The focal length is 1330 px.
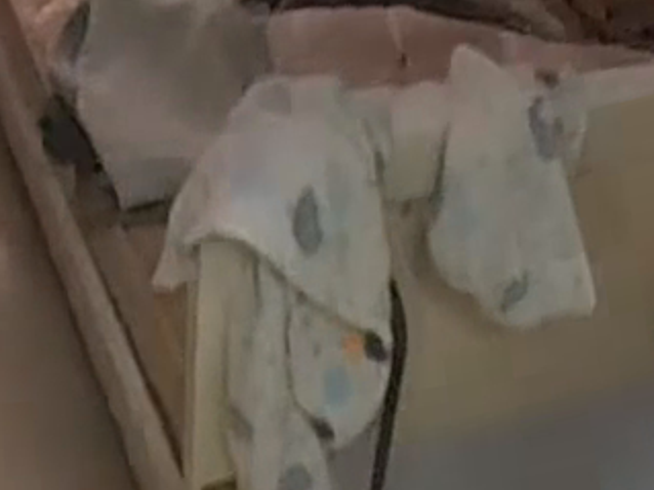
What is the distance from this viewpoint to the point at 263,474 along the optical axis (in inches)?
47.83

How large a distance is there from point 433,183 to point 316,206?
4.56 inches

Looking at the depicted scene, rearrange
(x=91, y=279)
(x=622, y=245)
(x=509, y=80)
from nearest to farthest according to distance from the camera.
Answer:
(x=509, y=80) → (x=622, y=245) → (x=91, y=279)

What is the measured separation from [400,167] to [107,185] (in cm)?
78.5

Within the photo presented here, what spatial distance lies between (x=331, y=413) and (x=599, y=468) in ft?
2.188

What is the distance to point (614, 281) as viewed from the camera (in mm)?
1620

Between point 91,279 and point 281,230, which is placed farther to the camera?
point 91,279

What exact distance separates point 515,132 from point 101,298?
0.926 metres

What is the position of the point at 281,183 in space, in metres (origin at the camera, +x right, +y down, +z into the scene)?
(-0.034, -0.046, 1.005)

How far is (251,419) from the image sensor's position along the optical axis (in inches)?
46.50

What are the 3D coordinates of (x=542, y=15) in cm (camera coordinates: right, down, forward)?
(34.7, -37.0, 213.4)

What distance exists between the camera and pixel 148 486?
70.74 inches

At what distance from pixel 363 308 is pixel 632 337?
672 mm

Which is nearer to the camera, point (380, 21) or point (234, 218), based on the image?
point (234, 218)

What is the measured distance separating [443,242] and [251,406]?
228 mm

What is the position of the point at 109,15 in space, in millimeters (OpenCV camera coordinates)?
(-313, -331, 1934)

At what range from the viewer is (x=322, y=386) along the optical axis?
1.148 m

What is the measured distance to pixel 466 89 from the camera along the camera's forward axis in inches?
41.88

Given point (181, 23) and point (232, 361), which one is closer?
point (232, 361)

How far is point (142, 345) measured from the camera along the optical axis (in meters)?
1.767

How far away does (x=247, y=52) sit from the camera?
6.080ft

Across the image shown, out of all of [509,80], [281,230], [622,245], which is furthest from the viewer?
[622,245]

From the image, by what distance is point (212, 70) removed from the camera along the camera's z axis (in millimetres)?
1840
